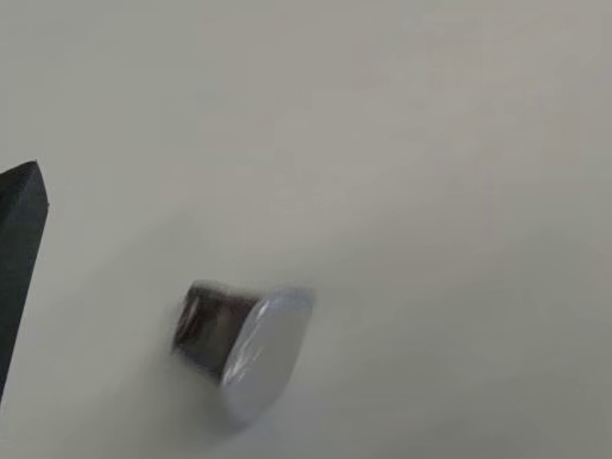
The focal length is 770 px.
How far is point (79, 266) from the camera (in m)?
0.214
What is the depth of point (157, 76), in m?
0.219
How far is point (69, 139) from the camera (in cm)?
21.8
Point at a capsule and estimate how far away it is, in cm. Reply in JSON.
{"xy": [241, 347], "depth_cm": 18.1}
